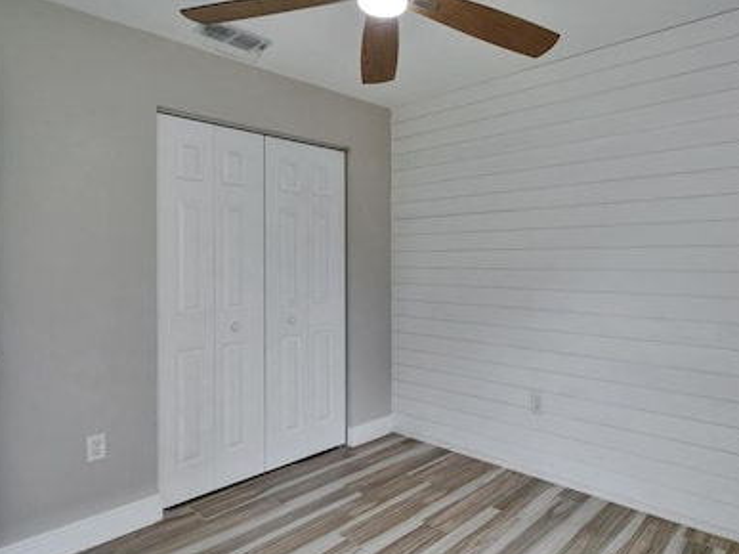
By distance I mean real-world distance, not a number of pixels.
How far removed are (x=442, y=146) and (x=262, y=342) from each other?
1.79 m

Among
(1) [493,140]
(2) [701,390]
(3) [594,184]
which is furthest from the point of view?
(1) [493,140]

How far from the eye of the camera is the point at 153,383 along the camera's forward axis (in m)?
2.93

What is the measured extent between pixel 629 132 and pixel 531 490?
2097 millimetres

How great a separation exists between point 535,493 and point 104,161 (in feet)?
9.43

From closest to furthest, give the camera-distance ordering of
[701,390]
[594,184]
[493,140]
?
[701,390] → [594,184] → [493,140]

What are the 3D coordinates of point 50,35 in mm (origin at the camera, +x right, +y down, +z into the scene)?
(-1410, -1096, 2578)

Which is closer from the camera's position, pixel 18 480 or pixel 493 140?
pixel 18 480

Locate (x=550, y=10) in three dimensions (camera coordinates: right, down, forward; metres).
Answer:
(0.87, -1.27, 2.34)

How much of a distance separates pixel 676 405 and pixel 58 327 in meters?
2.99

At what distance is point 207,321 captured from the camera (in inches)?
124

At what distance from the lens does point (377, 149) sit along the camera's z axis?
392 cm

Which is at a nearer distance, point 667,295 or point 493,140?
point 667,295

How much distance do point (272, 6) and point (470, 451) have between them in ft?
9.41

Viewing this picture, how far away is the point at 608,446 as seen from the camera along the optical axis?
2728 millimetres

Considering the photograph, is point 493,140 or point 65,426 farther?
point 493,140

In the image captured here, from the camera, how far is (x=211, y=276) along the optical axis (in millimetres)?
3143

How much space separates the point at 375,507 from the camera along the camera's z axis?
2878mm

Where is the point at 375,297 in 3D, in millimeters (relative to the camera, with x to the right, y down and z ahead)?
(70, 148, 3940)

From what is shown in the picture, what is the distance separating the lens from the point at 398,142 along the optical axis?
156 inches

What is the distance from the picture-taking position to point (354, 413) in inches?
151

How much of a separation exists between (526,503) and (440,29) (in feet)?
8.44

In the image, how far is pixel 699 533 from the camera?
2.36m
